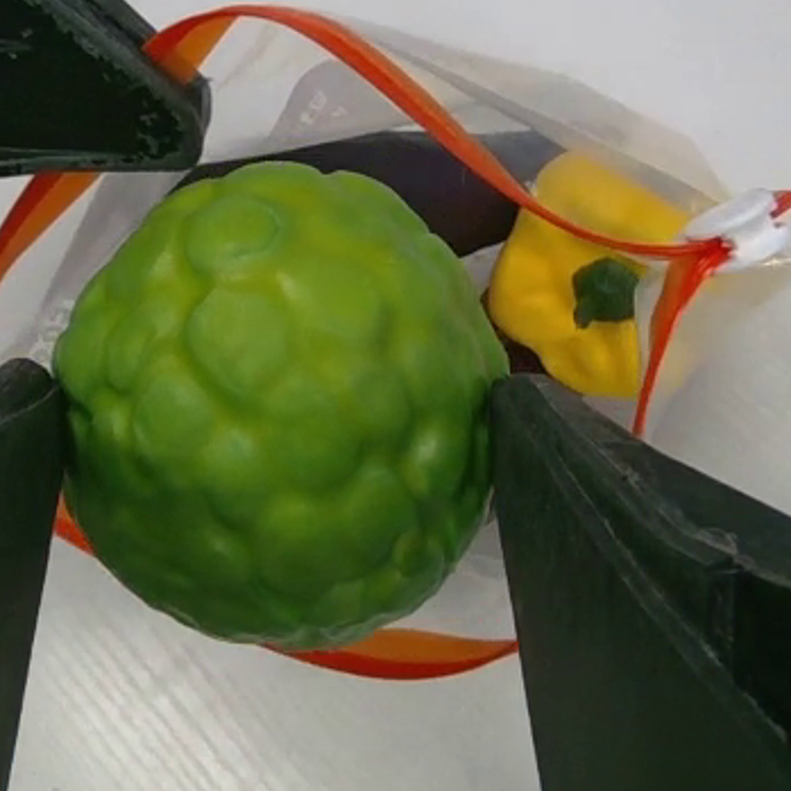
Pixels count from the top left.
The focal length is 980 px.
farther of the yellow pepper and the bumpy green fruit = The yellow pepper.
